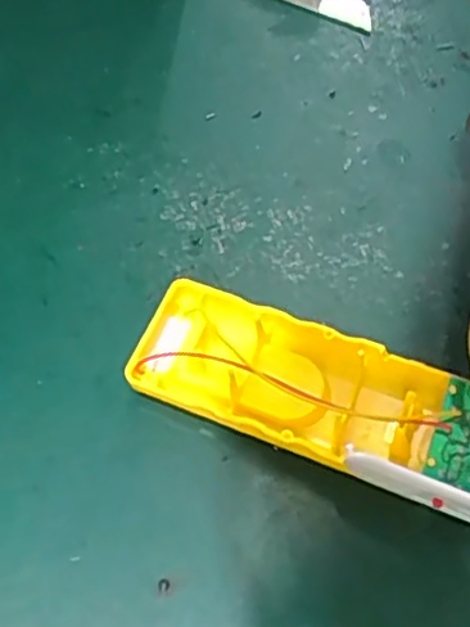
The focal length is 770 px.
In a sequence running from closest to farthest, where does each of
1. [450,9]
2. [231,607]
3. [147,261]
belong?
[231,607]
[147,261]
[450,9]

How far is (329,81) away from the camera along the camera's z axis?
1.120ft

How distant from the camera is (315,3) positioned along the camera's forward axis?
1.229 ft

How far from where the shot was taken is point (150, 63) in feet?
1.151

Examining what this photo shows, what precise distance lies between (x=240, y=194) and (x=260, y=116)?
0.044 metres

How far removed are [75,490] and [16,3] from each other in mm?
253

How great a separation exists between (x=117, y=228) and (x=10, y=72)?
0.356 feet

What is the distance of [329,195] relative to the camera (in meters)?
0.312

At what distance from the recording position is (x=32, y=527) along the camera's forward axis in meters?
0.255

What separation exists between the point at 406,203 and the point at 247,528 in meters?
0.143

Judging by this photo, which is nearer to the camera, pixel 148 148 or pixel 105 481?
pixel 105 481

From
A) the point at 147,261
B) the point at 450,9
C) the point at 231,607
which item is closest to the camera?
the point at 231,607

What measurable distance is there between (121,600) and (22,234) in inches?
5.65

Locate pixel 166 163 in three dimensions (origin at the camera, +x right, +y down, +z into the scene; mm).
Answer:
(-29, -63, 321)

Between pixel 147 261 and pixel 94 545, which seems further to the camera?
pixel 147 261

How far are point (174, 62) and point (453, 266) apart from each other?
6.32 inches

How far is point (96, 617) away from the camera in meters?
0.241

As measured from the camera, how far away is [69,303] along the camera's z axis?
290mm

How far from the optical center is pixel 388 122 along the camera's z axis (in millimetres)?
330

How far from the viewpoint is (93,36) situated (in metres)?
0.365

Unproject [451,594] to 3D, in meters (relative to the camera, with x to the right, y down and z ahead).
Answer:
(0.065, 0.084, 0.239)

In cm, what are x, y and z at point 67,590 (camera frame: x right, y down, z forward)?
(-5.2, 8.5, 24.5)

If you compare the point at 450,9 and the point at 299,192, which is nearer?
the point at 299,192
